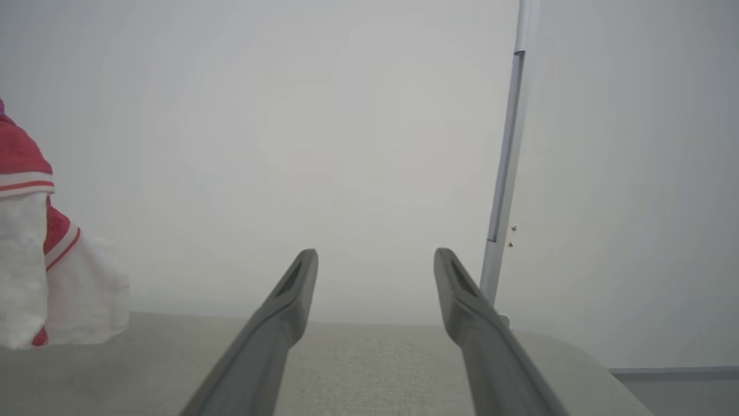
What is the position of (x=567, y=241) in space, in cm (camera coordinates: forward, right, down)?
(64.0, 45.3, 7.7)

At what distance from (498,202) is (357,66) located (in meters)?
0.394

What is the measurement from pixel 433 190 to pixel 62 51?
0.711 meters

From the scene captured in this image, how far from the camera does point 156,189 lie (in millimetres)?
534

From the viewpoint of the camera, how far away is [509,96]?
20.10 inches

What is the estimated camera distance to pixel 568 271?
0.657 m

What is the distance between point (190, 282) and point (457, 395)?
1.753ft

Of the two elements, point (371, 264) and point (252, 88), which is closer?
point (252, 88)

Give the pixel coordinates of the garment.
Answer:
(24,155)

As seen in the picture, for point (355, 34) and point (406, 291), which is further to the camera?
point (406, 291)

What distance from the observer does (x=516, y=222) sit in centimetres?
62.8

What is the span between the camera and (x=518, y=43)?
49.7 cm

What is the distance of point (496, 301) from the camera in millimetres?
671

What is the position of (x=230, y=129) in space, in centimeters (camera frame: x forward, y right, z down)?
(51.2, -24.4, -14.0)

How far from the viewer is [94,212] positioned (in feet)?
1.772

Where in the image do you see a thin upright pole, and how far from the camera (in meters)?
(507,160), 0.588 meters

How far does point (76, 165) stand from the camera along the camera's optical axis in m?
0.517

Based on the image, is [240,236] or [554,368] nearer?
[554,368]

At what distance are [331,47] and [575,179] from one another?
0.563m
